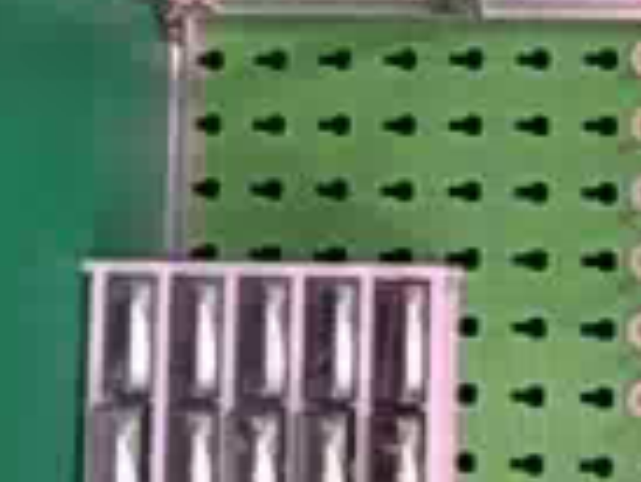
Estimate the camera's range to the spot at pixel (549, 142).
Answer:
736 millimetres
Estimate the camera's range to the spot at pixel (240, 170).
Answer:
781 millimetres
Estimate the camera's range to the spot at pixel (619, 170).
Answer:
723 millimetres
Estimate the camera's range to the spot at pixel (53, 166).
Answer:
608 millimetres
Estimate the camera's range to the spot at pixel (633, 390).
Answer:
712 millimetres
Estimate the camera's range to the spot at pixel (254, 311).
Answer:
623 millimetres
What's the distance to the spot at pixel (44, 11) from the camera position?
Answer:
592 millimetres
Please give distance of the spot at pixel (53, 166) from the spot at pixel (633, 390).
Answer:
423 millimetres
